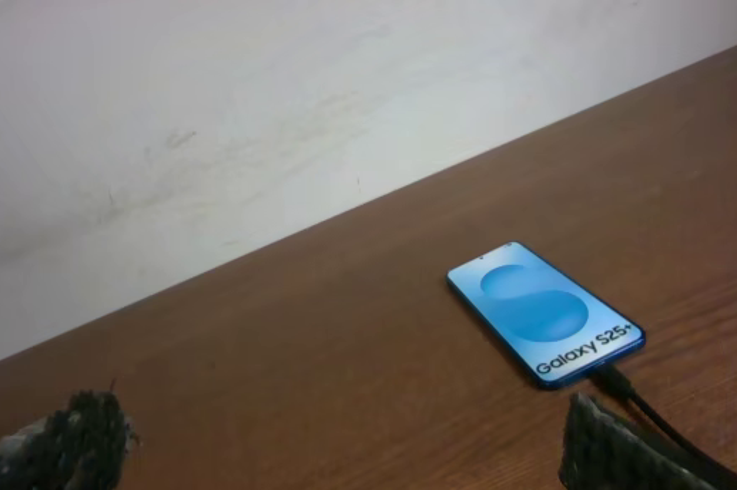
Along where the gripper points, the separation between its tips and the phone is 0.19 m.
The lateral move that lines the hand up with the phone is 0.15 m right.
